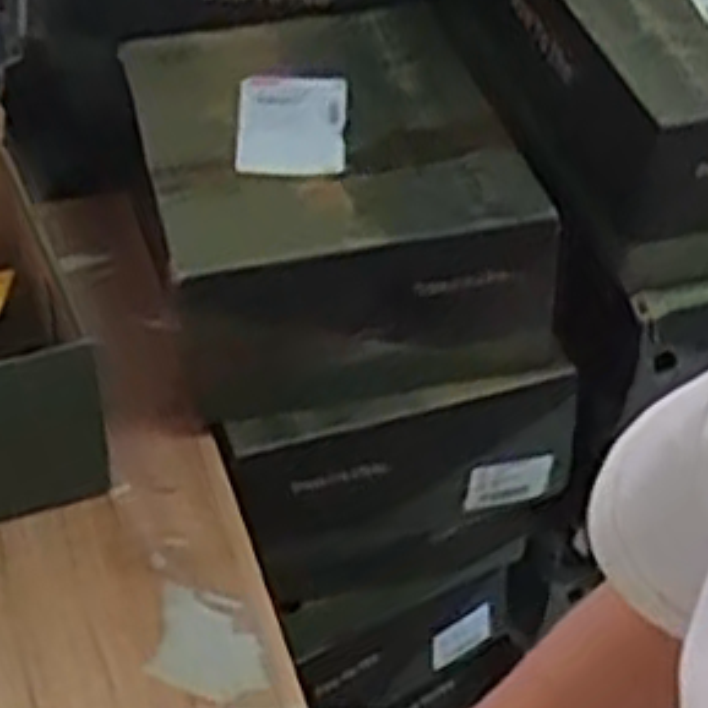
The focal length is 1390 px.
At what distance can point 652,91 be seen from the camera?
2.827 feet

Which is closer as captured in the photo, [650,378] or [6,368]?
[6,368]

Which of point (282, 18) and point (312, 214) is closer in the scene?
point (312, 214)

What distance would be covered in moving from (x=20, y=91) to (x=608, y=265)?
1.648ft

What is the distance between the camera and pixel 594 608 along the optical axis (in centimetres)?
49.1

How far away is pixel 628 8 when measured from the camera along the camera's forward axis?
935 millimetres

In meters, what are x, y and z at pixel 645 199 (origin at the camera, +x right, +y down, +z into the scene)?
(0.184, -0.097, 0.877)

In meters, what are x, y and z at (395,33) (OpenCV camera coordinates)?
(0.033, -0.255, 1.110)

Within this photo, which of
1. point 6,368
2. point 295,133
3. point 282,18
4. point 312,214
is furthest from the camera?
point 282,18

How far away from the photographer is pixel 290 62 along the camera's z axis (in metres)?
1.110

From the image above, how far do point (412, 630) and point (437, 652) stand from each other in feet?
0.196

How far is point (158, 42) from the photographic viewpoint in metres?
1.111

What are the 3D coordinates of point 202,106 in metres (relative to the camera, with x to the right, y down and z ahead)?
(-0.112, -0.182, 1.029)

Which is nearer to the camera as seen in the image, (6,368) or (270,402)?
(6,368)

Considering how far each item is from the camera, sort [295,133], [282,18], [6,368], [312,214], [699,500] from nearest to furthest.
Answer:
1. [699,500]
2. [6,368]
3. [312,214]
4. [295,133]
5. [282,18]

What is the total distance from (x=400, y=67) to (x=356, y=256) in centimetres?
24.6

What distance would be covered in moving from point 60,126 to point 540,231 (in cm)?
47.0

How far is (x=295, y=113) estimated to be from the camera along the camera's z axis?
1038 millimetres

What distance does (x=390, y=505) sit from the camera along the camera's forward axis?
1.015 meters

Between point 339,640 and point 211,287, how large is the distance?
0.392 metres

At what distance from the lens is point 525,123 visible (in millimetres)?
950

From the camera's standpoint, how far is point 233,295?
0.882 metres

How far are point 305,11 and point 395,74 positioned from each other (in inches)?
4.70
